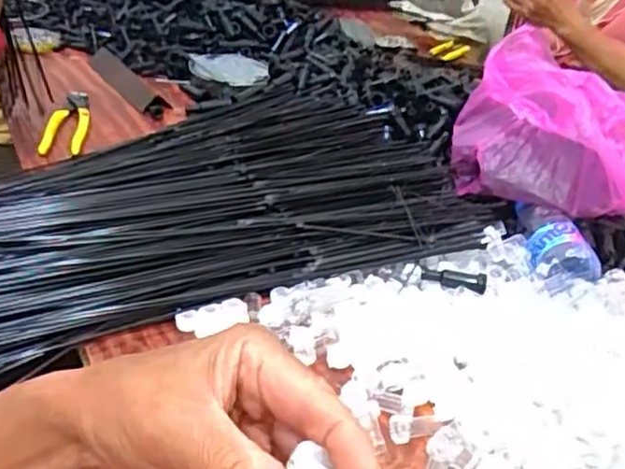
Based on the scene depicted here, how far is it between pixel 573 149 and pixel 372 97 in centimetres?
30.4

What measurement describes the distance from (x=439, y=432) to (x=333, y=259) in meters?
0.215

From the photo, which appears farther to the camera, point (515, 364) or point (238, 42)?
point (238, 42)

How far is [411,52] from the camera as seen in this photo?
1314mm

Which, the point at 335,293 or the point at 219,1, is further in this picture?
the point at 219,1

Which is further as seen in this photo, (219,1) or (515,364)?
(219,1)

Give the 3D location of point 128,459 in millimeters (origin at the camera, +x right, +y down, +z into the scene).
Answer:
(-69, 84, 252)

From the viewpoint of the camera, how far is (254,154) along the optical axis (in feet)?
2.526

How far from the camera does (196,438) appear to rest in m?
0.240

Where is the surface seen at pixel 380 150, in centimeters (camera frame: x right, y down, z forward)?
(8.3, -10.2, 80.8)

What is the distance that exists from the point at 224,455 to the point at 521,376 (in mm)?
407

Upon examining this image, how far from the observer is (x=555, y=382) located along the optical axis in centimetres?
57.9

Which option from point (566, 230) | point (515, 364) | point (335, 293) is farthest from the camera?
point (566, 230)

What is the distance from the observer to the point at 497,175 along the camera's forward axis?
0.806 meters

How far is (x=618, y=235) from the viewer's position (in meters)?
0.797

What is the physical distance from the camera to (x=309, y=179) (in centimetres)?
73.8

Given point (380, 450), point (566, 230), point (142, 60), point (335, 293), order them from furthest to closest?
point (142, 60) → point (566, 230) → point (335, 293) → point (380, 450)

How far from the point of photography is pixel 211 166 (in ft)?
2.418

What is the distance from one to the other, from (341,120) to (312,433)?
0.686 metres

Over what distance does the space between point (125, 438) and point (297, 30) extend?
3.425 feet

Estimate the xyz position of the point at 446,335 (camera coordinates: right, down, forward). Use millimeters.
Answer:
(124, 94, 618)

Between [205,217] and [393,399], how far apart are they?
260 millimetres

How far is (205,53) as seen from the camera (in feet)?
3.612
